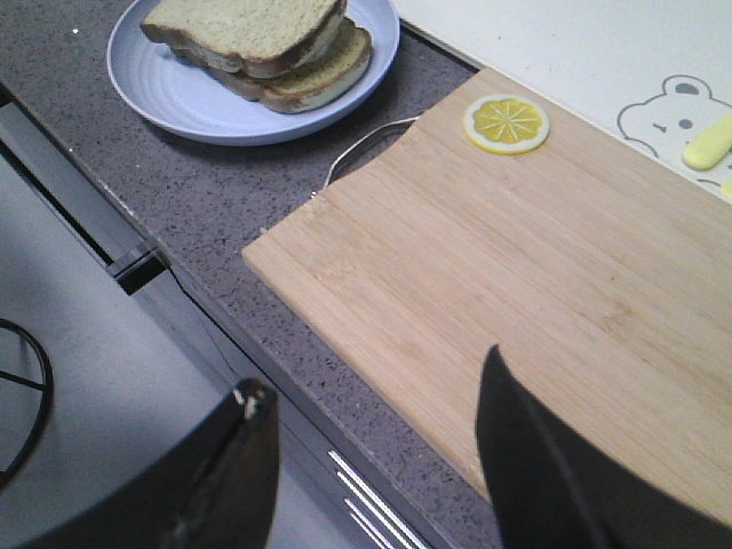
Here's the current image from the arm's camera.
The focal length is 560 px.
Q: Should the gripper move right or left so that it ends up farther from the blue plate located at x=168, y=90?
A: right
Q: Relative to the gripper, is the bread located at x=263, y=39 on the right?
A: no
